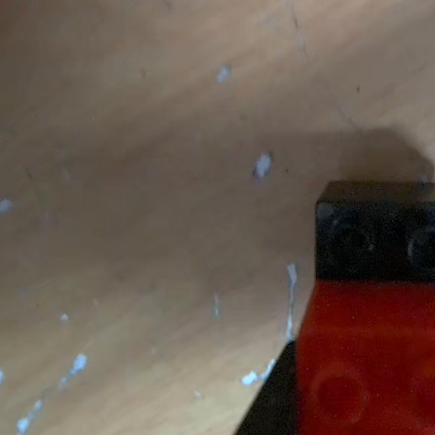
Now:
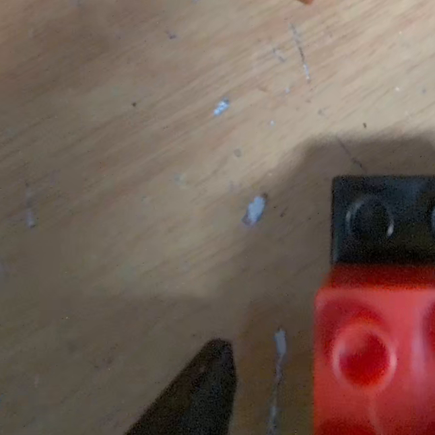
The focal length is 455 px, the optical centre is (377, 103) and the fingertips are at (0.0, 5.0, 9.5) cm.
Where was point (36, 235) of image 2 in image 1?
[74, 189]
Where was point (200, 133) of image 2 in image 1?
[206, 98]
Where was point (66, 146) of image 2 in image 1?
[87, 112]
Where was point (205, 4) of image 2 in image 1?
out of view
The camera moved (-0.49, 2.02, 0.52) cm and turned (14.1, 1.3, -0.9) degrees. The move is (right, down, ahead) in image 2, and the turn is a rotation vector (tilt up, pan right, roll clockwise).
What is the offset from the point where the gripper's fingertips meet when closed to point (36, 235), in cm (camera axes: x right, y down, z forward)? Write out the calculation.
In image 1: (74, 189)
Lens distortion: small
Corrected for the turn = (74, 189) rotated by (-14.1, -1.3, 0.9) degrees = (31, 310)
Parallax in y = 310 − 235 = 75 px
Pixels from centre = 310 − 103 = 207 px
Depth = (focal length × move down − pixels from centre × move ahead) ÷ parallax = (455 × 2.02 − 207 × 0.52) ÷ 75 = (919.1 − 107.64) ÷ 75 = 811.46 ÷ 75 = 10.8 cm
Right of the camera ≈ -8.2 cm
Down from the camera ≈ 2.9 cm
From the fingertips = (right, down, depth) − fingertips = (-8.2, 2.9, 10.8) − (0.0, 5.0, 9.5) = (-8.2, -2.1, 1.3) cm
Between the fingers? no
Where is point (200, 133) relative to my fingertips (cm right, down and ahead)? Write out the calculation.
In image 1: (206, 98)
Lens distortion: small
Corrected for the turn = (206, 98) rotated by (-14.1, -1.3, 0.9) degrees = (188, 210)
Parallax in y = 210 − 133 = 77 px
Pixels from centre = 210 − 103 = 107 px
Depth = (focal length × move down − pixels from centre × move ahead) ÷ parallax = (455 × 2.02 − 107 × 0.52) ÷ 77 = (919.1 − 55.64) ÷ 77 = 863.46 ÷ 77 = 11.2 cm
Right of the camera = (x − centre x) × depth ÷ focal length = (200 − 377) × 11.2 ÷ 455 = -4.4 cm
Down from the camera = (y − centre y) × depth ÷ focal length = (133 − 103) × 11.2 ÷ 455 = 0.7 cm
From the fingertips = (right, down, depth) − fingertips = (-4.4, 0.7, 11.2) − (0.0, 5.0, 9.5) = (-4.4, -4.3, 1.7) cm
Between the fingers? no
